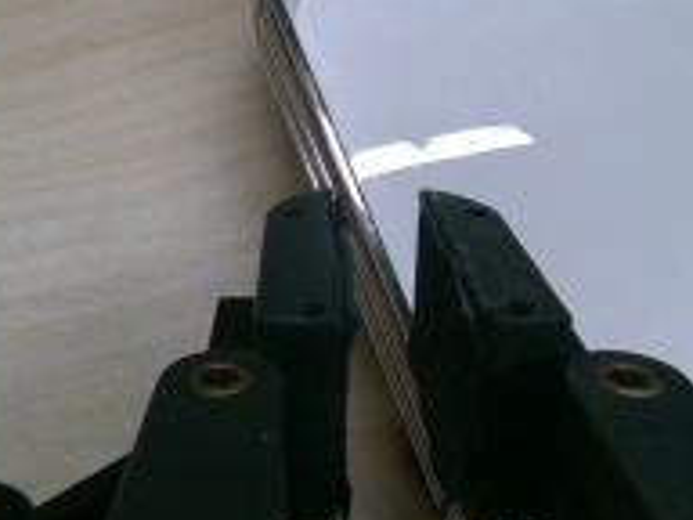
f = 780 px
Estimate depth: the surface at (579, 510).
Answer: 7.2 cm.
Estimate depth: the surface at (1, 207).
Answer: 14.4 cm.
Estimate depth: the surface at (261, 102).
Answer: 16.8 cm.
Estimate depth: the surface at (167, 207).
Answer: 15.3 cm.
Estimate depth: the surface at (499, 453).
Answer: 7.4 cm.
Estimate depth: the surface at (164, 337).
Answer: 14.2 cm.
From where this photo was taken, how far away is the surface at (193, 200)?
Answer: 15.5 cm.
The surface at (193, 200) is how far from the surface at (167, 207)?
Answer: 0.5 cm.
